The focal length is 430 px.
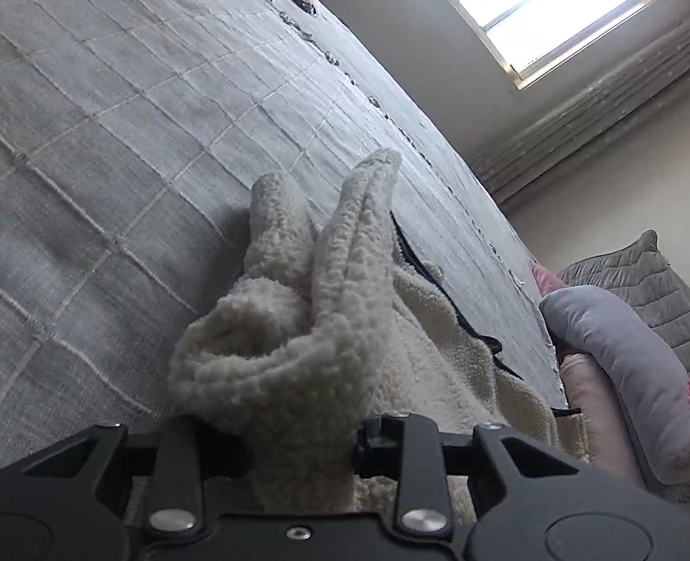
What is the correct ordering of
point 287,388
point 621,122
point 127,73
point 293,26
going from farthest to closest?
point 621,122 > point 293,26 > point 127,73 > point 287,388

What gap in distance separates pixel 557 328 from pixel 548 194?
1713 millimetres

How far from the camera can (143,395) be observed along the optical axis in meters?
0.171

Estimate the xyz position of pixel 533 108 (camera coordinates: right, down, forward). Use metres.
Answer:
(1.202, -1.066, 2.346)

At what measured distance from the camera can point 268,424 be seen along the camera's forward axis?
0.103 metres

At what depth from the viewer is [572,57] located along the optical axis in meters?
2.134

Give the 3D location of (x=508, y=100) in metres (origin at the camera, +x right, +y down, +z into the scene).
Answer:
(1.026, -1.097, 2.339)

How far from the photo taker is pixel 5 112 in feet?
0.550

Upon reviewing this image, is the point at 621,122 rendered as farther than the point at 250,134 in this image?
Yes

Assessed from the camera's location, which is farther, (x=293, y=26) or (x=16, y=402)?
(x=293, y=26)

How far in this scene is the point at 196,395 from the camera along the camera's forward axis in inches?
3.95

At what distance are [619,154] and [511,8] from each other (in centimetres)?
113.0

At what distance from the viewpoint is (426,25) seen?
6.951 ft

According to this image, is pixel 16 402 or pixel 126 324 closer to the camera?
pixel 16 402

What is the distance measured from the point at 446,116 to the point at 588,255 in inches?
45.47

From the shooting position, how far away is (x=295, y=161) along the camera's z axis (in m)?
0.416

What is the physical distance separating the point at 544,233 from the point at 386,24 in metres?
1.532

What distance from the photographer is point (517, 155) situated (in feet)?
7.878

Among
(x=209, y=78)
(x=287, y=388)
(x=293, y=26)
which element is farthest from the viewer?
(x=293, y=26)

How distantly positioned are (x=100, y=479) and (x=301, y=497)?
0.060 meters

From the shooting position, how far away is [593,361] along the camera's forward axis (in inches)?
40.51

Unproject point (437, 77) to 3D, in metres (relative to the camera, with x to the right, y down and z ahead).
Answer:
(0.571, -1.196, 2.298)

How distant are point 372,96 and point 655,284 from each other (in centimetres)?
151.7
